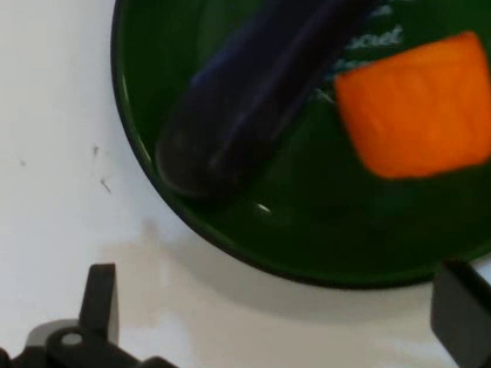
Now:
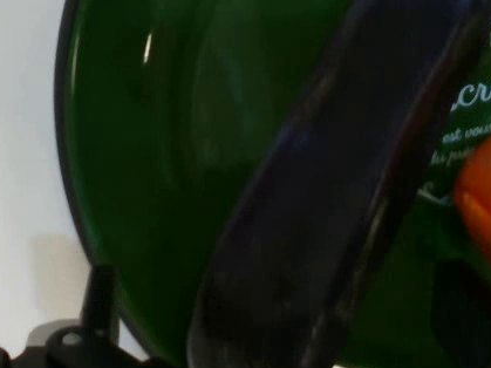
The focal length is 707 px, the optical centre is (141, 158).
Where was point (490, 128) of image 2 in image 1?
[371, 62]
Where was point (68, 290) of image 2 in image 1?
[90, 118]
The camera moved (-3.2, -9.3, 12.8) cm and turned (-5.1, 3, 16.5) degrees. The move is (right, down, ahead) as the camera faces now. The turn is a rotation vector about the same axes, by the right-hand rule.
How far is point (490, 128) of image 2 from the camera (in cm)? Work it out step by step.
Same point in image 1: (371, 62)
Lens distortion: small
Without the rotation = (371, 62) rotated by (5.1, -3, -16.5) degrees = (290, -57)
Shift in x = 290 − 490 = -200 px
Pixels from centre = 290 − 141 = 149 px
Depth = (focal length × move right − pixels from centre × move ahead) ÷ shift = (707 × (-3.2) − 149 × 12.8) ÷ (-200) = (-2262.4 − 1907.2) ÷ (-200) = -4169.6 ÷ (-200) = 20.8 cm
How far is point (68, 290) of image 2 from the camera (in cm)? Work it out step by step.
Same point in image 1: (90, 118)
Lens distortion: small
Without the rotation = (90, 118) rotated by (5.1, -3, -16.5) degrees = (34, 77)
Shift in y = 77 − 290 = -213 px
Pixels from centre = 77 − 158 = -81 px
Depth = (focal length × move down − pixels from centre × move ahead) ÷ shift = (707 × (-9.3) − (-81) × 12.8) ÷ (-213) = (-6575.1 − (-1036.8)) ÷ (-213) = -5538.3 ÷ (-213) = 26.0 cm
